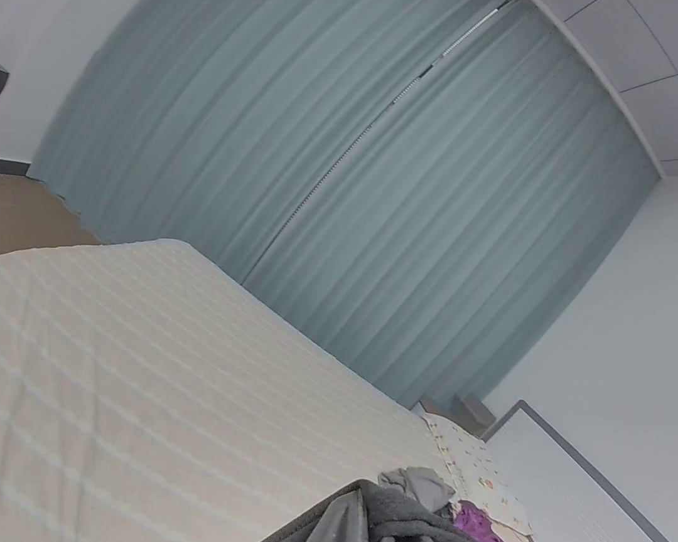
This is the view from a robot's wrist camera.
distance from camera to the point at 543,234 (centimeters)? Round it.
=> Around 183 centimeters.
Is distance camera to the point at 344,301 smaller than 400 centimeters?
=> Yes.
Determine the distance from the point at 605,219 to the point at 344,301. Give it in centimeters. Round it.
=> Around 187 centimeters.
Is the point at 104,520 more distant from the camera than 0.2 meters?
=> Yes.
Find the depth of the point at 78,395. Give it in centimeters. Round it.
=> Around 42 centimeters.
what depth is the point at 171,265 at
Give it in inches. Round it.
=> Around 45 inches.
